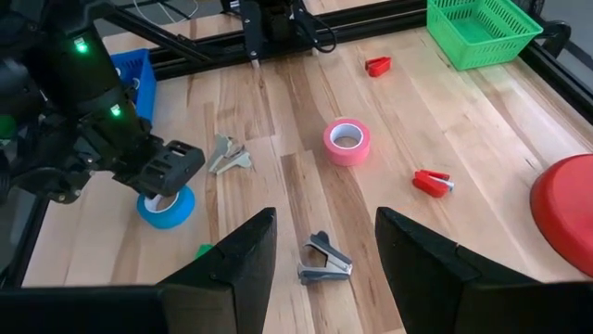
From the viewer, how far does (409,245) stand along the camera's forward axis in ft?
0.262

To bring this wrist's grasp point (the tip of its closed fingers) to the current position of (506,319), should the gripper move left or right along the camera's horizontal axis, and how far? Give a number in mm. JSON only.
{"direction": "right", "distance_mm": 23}

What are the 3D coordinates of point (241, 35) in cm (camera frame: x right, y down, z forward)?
(-11.2, -24.5, 55.5)

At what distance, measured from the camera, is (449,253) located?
70 mm

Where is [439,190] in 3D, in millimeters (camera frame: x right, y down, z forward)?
(159, 27, 345)

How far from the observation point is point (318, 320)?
0.963 feet

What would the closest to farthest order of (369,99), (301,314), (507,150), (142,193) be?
(301,314), (142,193), (507,150), (369,99)

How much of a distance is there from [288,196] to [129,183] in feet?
0.577

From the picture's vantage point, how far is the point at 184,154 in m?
0.293

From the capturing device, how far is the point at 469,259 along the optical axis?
0.222ft

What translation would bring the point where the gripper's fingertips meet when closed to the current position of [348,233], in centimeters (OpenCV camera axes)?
(4.3, 5.6, 23.2)

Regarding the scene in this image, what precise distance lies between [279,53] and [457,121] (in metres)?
0.306

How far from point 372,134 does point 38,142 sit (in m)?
0.359

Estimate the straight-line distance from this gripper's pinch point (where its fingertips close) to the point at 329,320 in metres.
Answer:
0.226

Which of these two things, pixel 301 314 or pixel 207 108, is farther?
pixel 207 108

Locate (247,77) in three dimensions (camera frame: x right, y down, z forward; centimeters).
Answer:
(-9.3, -15.5, 51.6)

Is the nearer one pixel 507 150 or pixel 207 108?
pixel 507 150

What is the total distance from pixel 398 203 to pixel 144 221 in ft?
1.033

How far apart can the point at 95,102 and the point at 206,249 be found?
0.567ft

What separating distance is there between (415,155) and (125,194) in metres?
0.388

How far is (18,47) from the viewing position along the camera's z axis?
0.195 metres

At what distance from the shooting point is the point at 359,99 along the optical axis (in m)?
0.460

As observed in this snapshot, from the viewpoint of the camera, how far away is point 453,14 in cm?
53.3

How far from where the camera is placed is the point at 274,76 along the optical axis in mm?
511

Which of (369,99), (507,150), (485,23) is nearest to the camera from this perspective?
(507,150)

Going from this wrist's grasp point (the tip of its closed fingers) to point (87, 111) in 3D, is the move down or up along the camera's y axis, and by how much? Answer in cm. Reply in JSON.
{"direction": "up", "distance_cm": 6.5}
